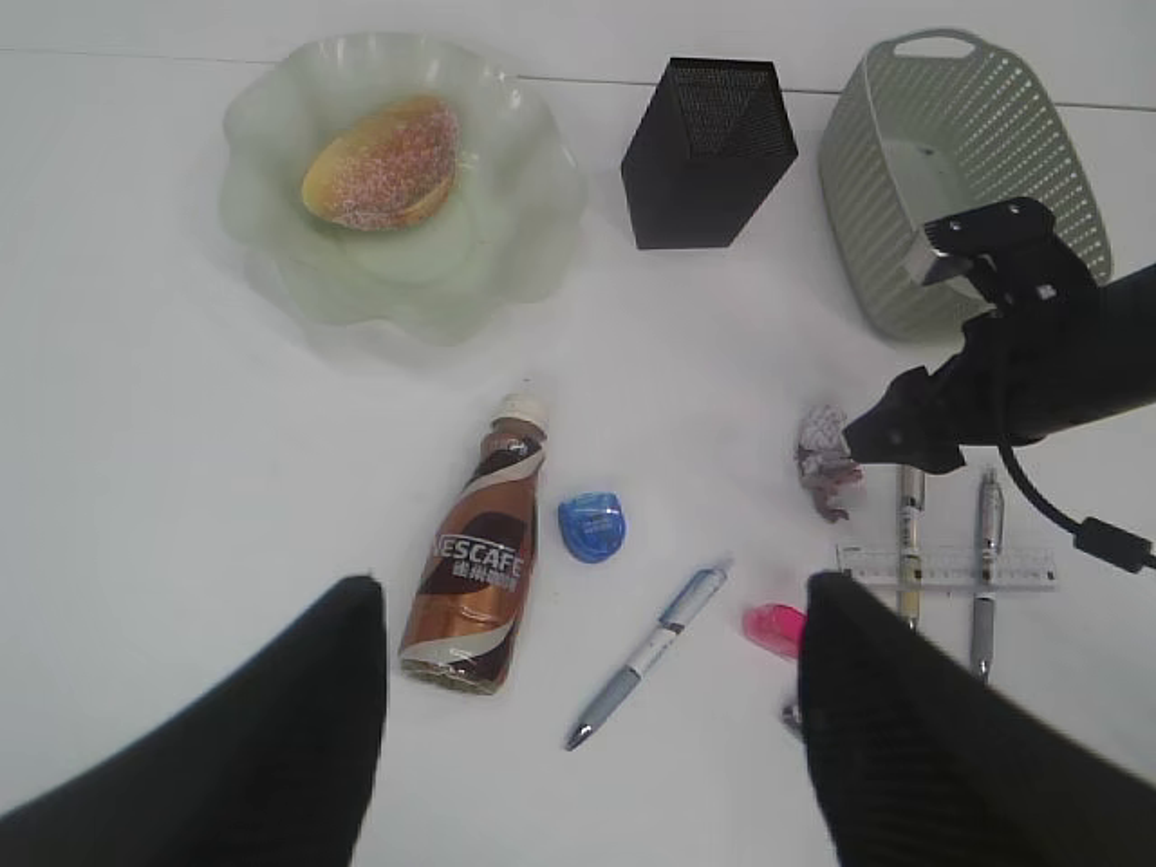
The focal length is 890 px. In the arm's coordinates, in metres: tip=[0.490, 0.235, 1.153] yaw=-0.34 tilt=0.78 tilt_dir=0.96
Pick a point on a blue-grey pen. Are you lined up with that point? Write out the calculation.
Blue-grey pen: pixel (705, 582)
Going straight down, the gripper lands at: (392, 726)
Error right in the image ~ 0.177 m
Error up in the image ~ 0.082 m
Image right, in the arm's axes = (cos(yaw), sin(yaw)) = (cos(-0.34), sin(-0.34)) = (0.943, -0.333)
Image up, in the arm's axes = (-sin(yaw), cos(yaw)) = (0.333, 0.943)
Move = error right * image right + error up * image up = 0.177 * (0.943, -0.333) + 0.082 * (0.333, 0.943) = (0.194, 0.018) m
Target = tip + move = (0.490, 0.235) + (0.194, 0.018) = (0.684, 0.253) m
Distance to move = sqrt(0.194**2 + 0.018**2) = 0.195 m
Lined up (within 0.02 m)? 0.195 >= 0.02, so no
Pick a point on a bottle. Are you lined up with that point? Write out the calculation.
Bottle: pixel (466, 609)
Going straight down, the gripper lands at: (392, 726)
Error right in the image ~ 0.028 m
Error up in the image ~ 0.052 m
Image right, in the arm's axes = (cos(yaw), sin(yaw)) = (cos(-0.34), sin(-0.34)) = (0.943, -0.333)
Image up, in the arm's axes = (-sin(yaw), cos(yaw)) = (0.333, 0.943)
Move = error right * image right + error up * image up = 0.028 * (0.943, -0.333) + 0.052 * (0.333, 0.943) = (0.044, 0.040) m
Target = tip + move = (0.490, 0.235) + (0.044, 0.040) = (0.534, 0.275) m
Distance to move = sqrt(0.044**2 + 0.040**2) = 0.059 m
Lined up (within 0.02 m)? 0.059 >= 0.02, so no
